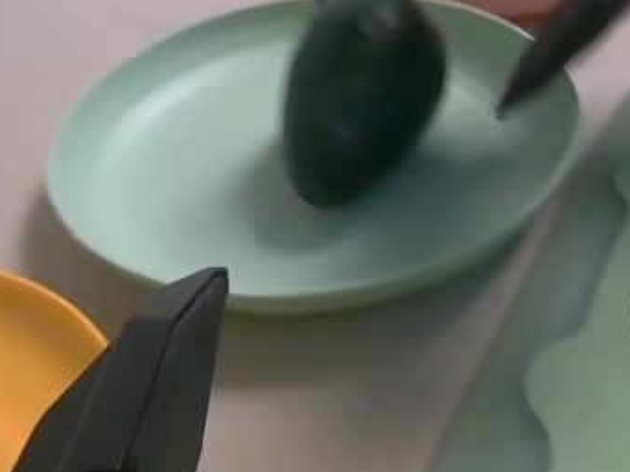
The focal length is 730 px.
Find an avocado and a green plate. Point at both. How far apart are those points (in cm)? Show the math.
Avocado: pixel (363, 100), depth ~ 23.7 cm
Green plate: pixel (115, 170), depth ~ 27.6 cm
Offset in the image plane ~ 9.6 cm
Depth offset = 27.6 - 23.7 = 3.9 cm
Total distance = sqrt(offset in the image plane**2 + depth offset**2) = sqrt(9.6**2 + 3.9**2) = 10.4 cm
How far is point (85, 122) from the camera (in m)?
0.280
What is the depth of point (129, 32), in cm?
38.2
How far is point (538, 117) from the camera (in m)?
0.281
